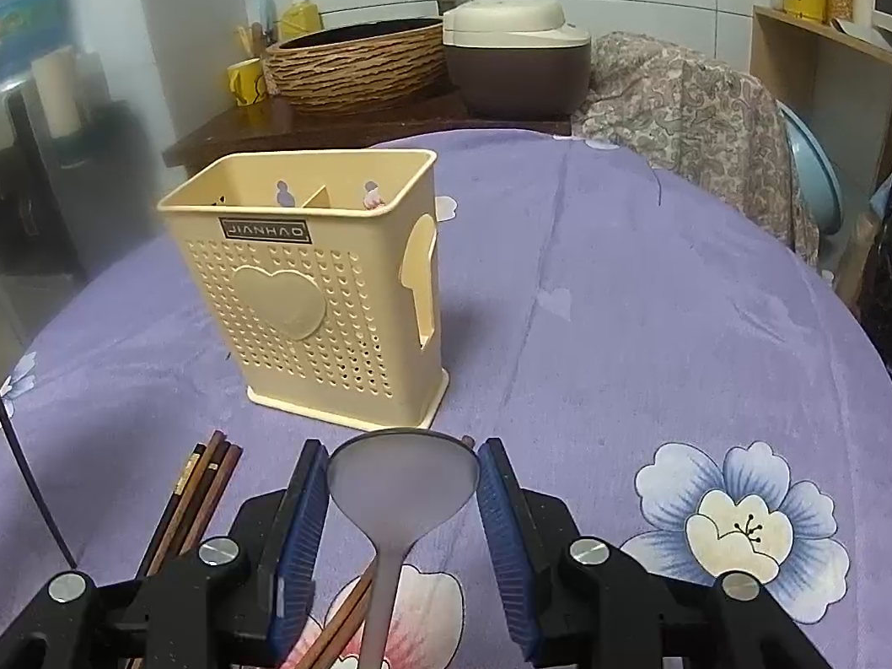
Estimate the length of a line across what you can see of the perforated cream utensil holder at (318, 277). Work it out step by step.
Physical span ≈ 16.7 cm
Edge pixels: (295, 151), (310, 417)
Span in the image = √((310 - 295)² + (417 - 151)²) = 266 px
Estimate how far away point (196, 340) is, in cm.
41.2
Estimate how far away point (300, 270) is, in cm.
24.8
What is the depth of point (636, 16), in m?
0.966
